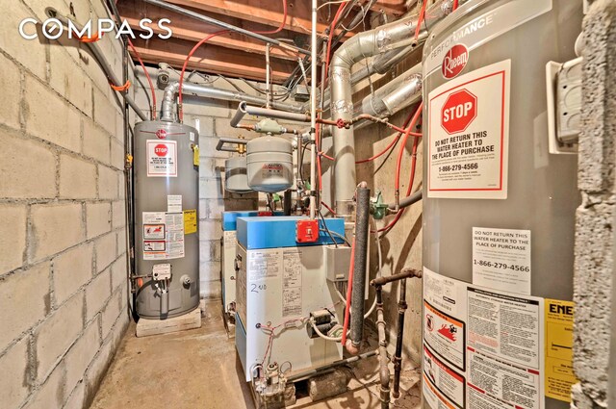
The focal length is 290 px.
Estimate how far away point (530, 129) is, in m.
0.71
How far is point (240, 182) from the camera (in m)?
2.51
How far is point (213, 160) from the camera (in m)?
2.83
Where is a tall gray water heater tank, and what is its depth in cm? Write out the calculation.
Position in the image: (166, 219)
Endpoints: (165, 123), (168, 316)
Size in the image = sqrt((168 - 165)^2 + (316 - 123)^2) = 193 px
Real size ≈ 146.0 cm
Depth = focal length * real size / size in the image = 290 * 146.0 / 193 = 219.4 cm
